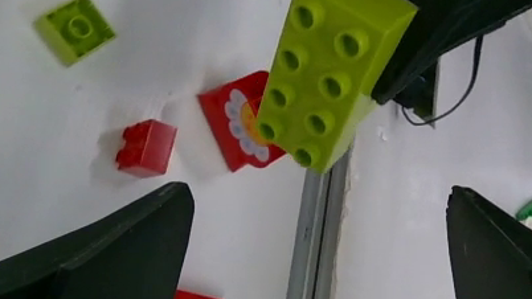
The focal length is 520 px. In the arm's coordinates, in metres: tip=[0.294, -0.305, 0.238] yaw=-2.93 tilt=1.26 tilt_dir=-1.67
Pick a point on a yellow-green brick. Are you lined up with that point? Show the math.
Yellow-green brick: at (348, 23)
Where the gripper would land if lowered vertically: (66, 234)
Gap right in the picture: about -0.002 m
Gap up in the picture: about 0.048 m
Picture right, in the arm's axes = (cos(yaw), sin(yaw)) = (cos(-2.93), sin(-2.93)) = (-0.978, -0.210)
Picture up, in the arm's axes = (-sin(yaw), cos(yaw)) = (0.210, -0.978)
Move = gap right * picture right + gap up * picture up = -0.002 * (-0.978, -0.210) + 0.048 * (0.210, -0.978) = (0.012, -0.047) m
Target = tip + move = (0.294, -0.305) + (0.012, -0.047) = (0.306, -0.352) m
Distance to move = sqrt(0.012^2 + (-0.047)^2) = 0.049 m
Lined up (within 0.02 m)? 0.049 >= 0.02, so no
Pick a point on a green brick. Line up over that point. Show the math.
Green brick: at (74, 29)
Where the gripper would land if lowered vertically: (66, 234)
Gap right in the picture: about -0.016 m
Gap up in the picture: about 0.120 m
Picture right, in the arm's axes = (cos(yaw), sin(yaw)) = (cos(-2.93), sin(-2.93)) = (-0.978, -0.210)
Picture up, in the arm's axes = (-sin(yaw), cos(yaw)) = (0.210, -0.978)
Move = gap right * picture right + gap up * picture up = -0.016 * (-0.978, -0.210) + 0.120 * (0.210, -0.978) = (0.041, -0.114) m
Target = tip + move = (0.294, -0.305) + (0.041, -0.114) = (0.335, -0.419) m
Distance to move = sqrt(0.041^2 + (-0.114)^2) = 0.121 m
Already lined up (within 0.02 m)? 0.121 >= 0.02, so no
